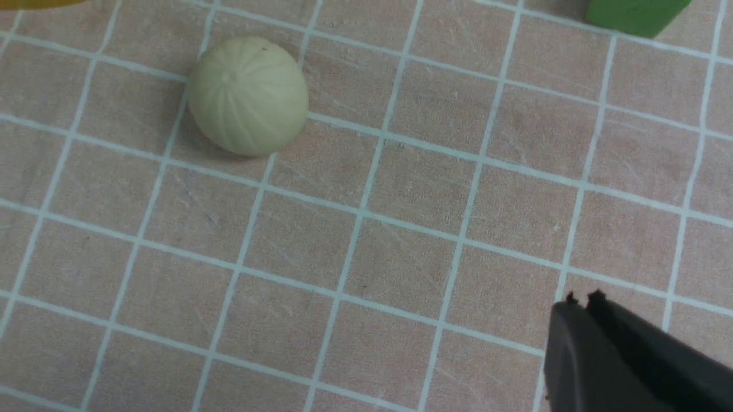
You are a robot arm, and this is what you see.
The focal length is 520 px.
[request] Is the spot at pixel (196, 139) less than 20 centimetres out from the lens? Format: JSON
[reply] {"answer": false}
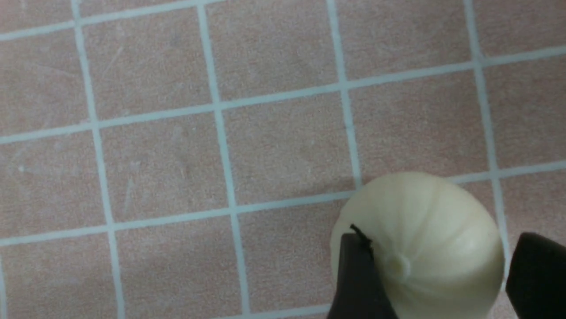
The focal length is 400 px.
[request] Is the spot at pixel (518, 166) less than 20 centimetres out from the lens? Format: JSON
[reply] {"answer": true}
